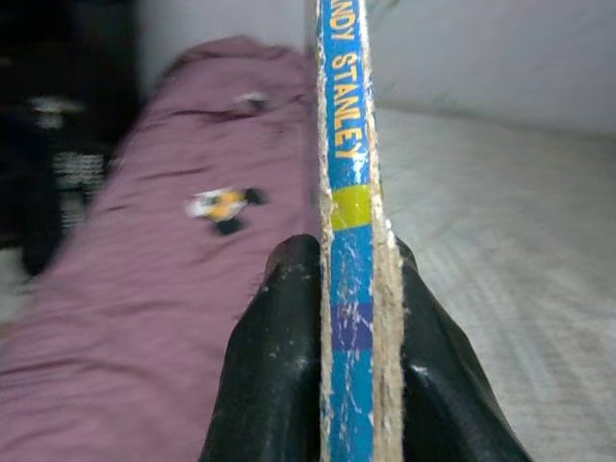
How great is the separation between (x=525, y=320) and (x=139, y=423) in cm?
53.1

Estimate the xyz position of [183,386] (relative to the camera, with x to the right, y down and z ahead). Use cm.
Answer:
(-13.2, 15.9, 40.2)

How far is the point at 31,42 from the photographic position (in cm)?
80.5

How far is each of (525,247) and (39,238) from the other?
3.580 ft

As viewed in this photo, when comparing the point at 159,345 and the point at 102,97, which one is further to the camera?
the point at 102,97

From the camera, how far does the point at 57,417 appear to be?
36.5cm

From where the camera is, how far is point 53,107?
34.41 inches

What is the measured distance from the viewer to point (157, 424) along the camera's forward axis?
370mm

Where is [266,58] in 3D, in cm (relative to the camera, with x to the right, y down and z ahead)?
(-12.7, -48.9, 108.8)

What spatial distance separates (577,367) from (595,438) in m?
0.10

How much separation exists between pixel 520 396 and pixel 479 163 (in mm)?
683

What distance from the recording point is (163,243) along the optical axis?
0.58m

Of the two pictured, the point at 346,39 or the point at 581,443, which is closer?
the point at 346,39

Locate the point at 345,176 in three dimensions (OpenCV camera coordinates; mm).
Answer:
(6, -10, 69)

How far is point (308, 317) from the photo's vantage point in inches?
2.61

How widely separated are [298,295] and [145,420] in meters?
0.38

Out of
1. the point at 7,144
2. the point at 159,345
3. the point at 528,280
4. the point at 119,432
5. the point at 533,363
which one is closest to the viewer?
the point at 119,432

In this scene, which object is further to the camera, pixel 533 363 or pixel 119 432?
pixel 533 363

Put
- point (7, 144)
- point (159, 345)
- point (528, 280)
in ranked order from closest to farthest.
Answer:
point (159, 345), point (528, 280), point (7, 144)

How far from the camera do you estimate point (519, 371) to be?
0.51 meters

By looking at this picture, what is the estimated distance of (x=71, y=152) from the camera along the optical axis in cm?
91.1

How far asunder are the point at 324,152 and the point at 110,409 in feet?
1.33

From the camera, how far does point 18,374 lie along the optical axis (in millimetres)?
396
